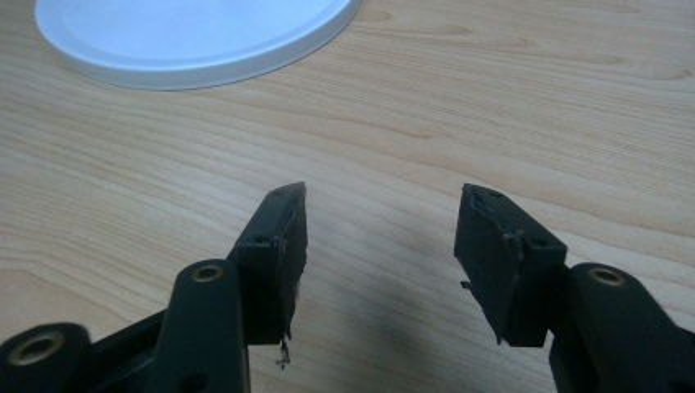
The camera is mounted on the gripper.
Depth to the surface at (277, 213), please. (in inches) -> 3.3 inches
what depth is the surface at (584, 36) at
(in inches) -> 8.1 inches
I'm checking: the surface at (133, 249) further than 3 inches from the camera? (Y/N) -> Y
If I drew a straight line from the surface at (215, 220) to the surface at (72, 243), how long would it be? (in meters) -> 0.055 meters
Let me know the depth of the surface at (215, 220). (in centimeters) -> 14.1 centimeters
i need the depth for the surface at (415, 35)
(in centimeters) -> 20.9 centimeters
